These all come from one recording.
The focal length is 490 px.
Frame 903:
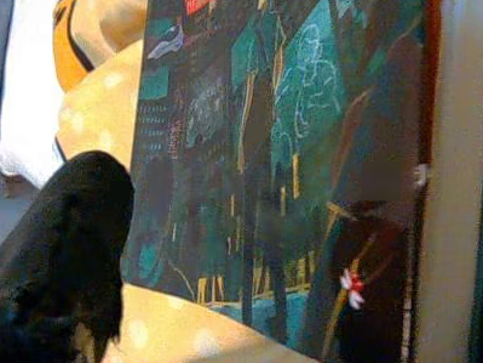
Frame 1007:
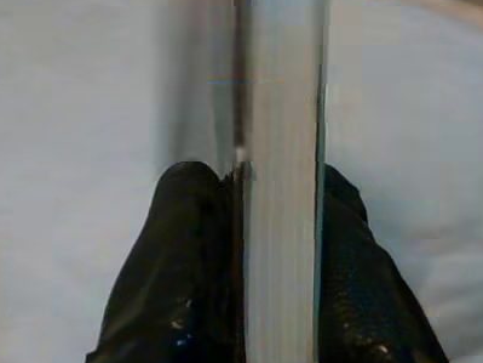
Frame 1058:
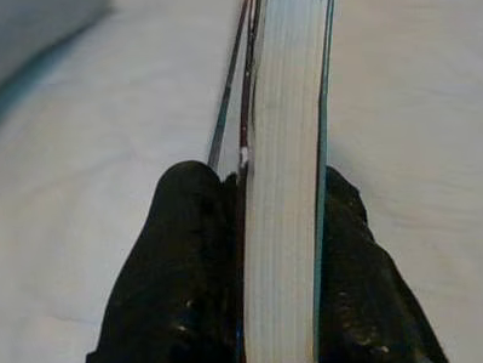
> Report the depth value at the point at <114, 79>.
Around 42.0 cm
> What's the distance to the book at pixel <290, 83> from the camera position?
Around 6.5 cm
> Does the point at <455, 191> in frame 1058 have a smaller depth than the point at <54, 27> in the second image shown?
Yes
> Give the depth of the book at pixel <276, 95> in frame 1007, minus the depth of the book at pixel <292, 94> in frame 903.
-4.0 cm
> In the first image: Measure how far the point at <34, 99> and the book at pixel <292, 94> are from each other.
Around 67.0 cm
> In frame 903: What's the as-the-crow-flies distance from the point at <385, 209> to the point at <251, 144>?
Around 5.5 cm
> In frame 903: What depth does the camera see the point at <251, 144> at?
Around 11.9 cm
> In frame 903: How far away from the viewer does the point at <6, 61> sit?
Around 104.1 cm
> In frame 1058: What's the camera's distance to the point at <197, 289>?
Around 6.2 cm
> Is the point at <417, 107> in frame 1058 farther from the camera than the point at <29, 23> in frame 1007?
No
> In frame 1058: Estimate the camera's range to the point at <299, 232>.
Around 6.4 cm
